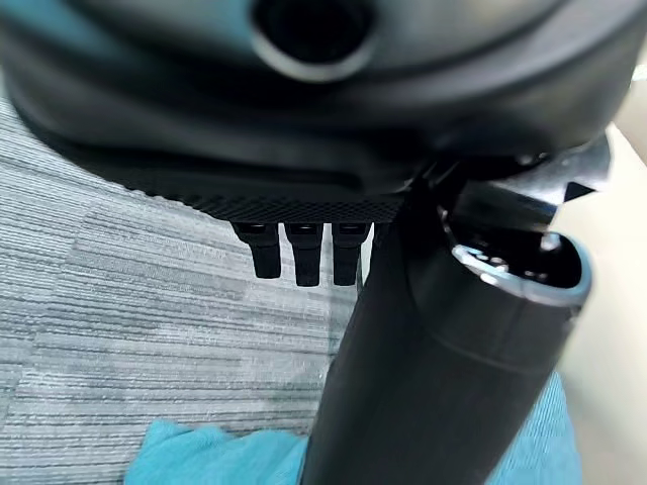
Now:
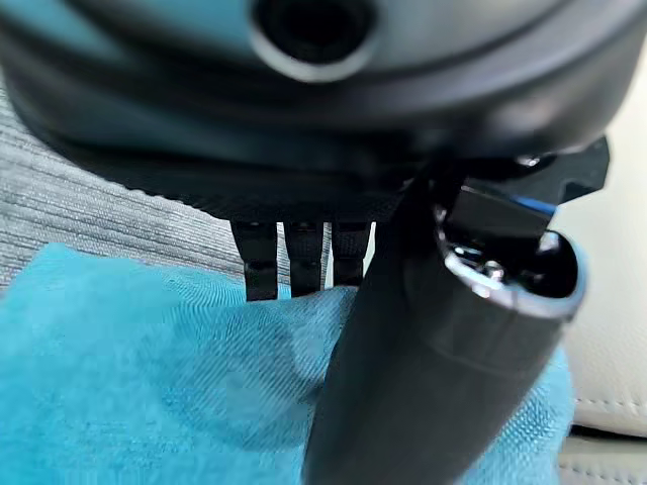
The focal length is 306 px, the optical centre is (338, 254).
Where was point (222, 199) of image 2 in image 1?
on the gripper
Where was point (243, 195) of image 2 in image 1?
on the gripper
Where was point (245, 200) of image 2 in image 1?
on the gripper
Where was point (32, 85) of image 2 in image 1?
on the gripper
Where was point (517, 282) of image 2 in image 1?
on the gripper
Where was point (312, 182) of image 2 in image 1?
on the gripper
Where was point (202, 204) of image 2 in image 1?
on the gripper
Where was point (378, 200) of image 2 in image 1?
on the gripper
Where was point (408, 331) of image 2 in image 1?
on the gripper
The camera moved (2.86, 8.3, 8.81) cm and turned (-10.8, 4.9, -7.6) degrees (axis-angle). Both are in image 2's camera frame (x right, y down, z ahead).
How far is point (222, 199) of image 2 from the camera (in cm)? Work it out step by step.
In image 1: it moves with the camera, so can't triangulate
Estimated depth ≈ 7.4 cm
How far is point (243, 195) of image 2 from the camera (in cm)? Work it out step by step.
In image 1: it moves with the camera, so can't triangulate
Estimated depth ≈ 6.9 cm
